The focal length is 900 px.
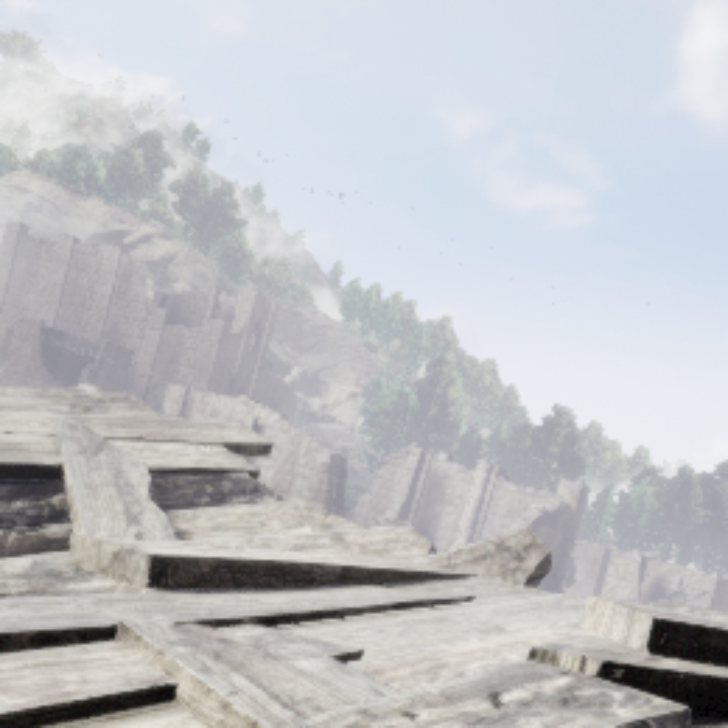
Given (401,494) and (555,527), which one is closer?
(555,527)

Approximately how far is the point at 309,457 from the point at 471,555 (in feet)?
124

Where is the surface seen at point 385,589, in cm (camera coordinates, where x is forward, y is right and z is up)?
(490, 12, -130)

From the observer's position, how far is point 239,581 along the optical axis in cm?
434

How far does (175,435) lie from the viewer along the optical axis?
798 centimetres

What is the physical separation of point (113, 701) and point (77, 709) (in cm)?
11

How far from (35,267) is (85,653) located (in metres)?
80.7

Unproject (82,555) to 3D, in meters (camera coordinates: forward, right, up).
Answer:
(4.20, -1.30, -0.93)

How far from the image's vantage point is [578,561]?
72494 millimetres

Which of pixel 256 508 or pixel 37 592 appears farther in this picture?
pixel 256 508

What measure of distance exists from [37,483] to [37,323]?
63.9m

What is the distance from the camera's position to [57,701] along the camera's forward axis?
2.17m

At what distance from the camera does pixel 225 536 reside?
6.22 m

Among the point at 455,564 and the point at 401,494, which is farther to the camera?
the point at 401,494

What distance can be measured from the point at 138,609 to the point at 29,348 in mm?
67033

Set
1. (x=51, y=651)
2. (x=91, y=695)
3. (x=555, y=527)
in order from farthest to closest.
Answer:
(x=555, y=527), (x=51, y=651), (x=91, y=695)

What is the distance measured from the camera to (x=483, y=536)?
47.9 m

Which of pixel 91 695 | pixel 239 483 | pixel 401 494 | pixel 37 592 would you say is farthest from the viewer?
pixel 401 494

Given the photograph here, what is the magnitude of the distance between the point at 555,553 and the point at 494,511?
4567 mm

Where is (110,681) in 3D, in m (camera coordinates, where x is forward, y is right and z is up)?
(2.41, -0.69, -0.89)

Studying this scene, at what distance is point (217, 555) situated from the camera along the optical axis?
14.1ft

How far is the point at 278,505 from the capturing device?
7.02 meters

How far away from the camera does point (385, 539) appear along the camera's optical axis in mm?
7038
